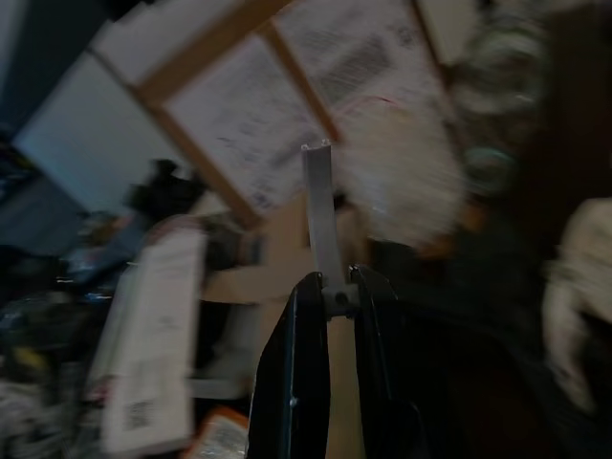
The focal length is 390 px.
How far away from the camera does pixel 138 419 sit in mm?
234

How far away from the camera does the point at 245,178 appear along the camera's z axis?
340 millimetres

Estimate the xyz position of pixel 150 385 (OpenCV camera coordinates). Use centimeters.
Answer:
(-10.0, 10.5, 24.9)

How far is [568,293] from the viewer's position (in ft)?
0.524

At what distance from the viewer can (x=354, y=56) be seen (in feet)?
1.031

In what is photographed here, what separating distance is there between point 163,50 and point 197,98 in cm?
4.2

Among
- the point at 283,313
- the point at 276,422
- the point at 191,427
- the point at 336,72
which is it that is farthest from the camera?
the point at 336,72

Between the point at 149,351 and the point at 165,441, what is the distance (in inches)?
2.64

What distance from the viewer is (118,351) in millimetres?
283

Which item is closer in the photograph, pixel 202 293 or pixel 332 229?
pixel 332 229

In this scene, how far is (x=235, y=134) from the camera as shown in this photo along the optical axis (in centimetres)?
32.6

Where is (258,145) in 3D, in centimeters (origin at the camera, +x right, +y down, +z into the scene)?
(-4.0, -6.6, 33.2)

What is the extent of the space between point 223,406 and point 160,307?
10.9 cm

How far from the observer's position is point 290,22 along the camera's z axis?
11.81 inches

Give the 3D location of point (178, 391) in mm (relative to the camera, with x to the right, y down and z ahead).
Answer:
(-81, 107, 245)

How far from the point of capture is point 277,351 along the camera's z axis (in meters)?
0.077

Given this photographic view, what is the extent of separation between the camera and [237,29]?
297 mm

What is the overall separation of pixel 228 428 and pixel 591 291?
187 millimetres

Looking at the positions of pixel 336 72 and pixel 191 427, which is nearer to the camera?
pixel 191 427

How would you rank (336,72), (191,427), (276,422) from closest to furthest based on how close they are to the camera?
(276,422)
(191,427)
(336,72)

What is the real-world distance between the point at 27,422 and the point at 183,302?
0.520 ft

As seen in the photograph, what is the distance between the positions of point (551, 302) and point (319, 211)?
0.119 meters

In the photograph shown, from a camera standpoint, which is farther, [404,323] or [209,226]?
[209,226]
